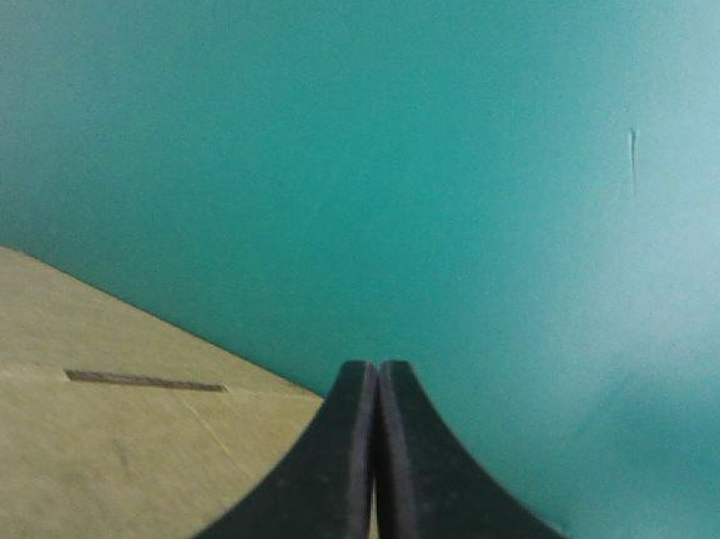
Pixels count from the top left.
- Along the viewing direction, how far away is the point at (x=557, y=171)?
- approx. 233 millimetres
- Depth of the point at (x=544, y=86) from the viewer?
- approx. 241 millimetres
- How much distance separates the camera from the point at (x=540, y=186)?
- approx. 235 millimetres
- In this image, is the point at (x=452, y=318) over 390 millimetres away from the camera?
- no
